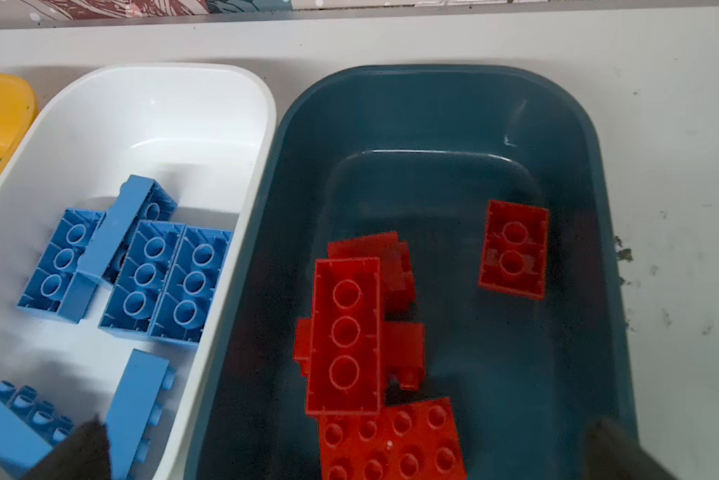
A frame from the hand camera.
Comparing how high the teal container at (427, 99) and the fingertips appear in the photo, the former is higher.
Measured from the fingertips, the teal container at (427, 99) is 8.4 inches away.
